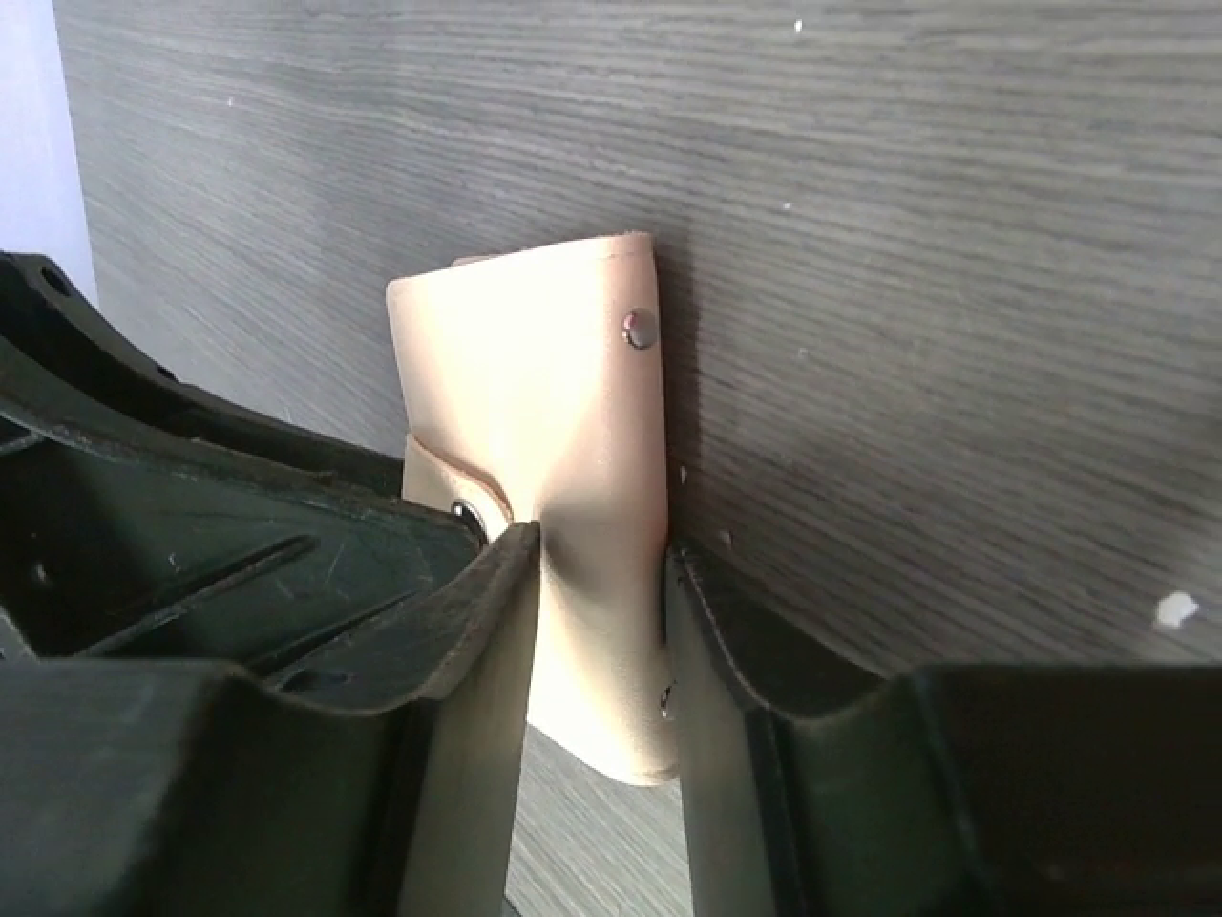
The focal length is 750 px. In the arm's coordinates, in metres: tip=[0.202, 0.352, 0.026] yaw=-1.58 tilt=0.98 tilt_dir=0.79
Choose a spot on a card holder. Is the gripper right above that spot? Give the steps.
Card holder: pixel (545, 409)
Where the gripper would land: (599, 548)
Gap right in the image ≈ -0.007 m
Gap up in the image ≈ 0.028 m
Image right, in the arm's axes = (cos(yaw), sin(yaw)) = (cos(-1.58), sin(-1.58)) = (-0.009, -1.000)
Image up, in the arm's axes = (-sin(yaw), cos(yaw)) = (1.000, -0.009)
Move = gap right * image right + gap up * image up = -0.007 * (-0.009, -1.000) + 0.028 * (1.000, -0.009) = (0.028, 0.007) m
New position = tip + move = (0.202, 0.352) + (0.028, 0.007) = (0.230, 0.359) m
Length of the move = sqrt(0.028^2 + 0.007^2) = 0.029 m
Lined up (within 0.02 m)? 0.029 >= 0.02, so no
